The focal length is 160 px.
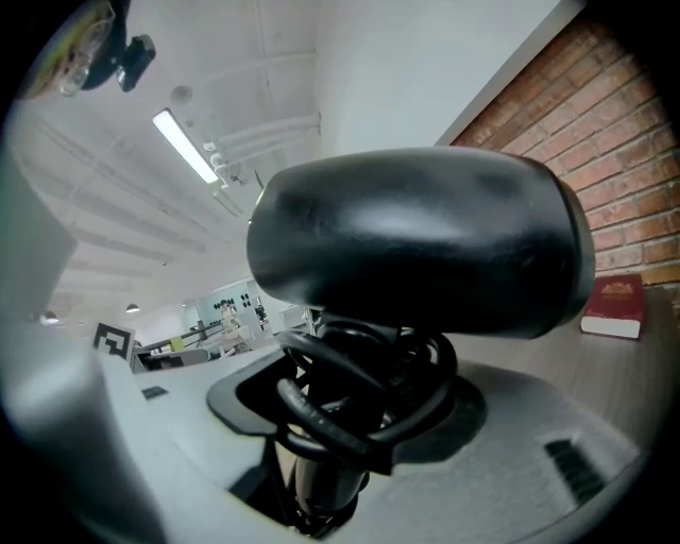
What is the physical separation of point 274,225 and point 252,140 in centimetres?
212.7

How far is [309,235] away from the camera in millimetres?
70

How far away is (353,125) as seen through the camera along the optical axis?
948 millimetres

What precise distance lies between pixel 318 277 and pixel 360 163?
57mm

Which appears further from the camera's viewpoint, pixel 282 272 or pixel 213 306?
pixel 213 306

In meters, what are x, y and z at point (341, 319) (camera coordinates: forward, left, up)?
(0.086, -0.001, -0.029)

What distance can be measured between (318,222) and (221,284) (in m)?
6.073

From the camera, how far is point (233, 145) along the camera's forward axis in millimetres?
1316

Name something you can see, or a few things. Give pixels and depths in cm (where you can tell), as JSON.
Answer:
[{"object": "hair dryer", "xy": [415, 239], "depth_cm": 5.2}, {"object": "black cord", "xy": [361, 393]}]

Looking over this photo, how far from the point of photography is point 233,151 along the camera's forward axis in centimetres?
138.7

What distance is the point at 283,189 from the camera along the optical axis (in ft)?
0.262

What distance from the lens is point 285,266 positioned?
0.080m

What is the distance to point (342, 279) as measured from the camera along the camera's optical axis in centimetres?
7.0

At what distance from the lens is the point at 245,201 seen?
2.489 m

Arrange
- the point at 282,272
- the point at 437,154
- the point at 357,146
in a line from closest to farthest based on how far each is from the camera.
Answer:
the point at 437,154 < the point at 282,272 < the point at 357,146

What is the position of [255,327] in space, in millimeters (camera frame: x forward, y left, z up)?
(4929, 2917, -2117)

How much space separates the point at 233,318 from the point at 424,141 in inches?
170.33
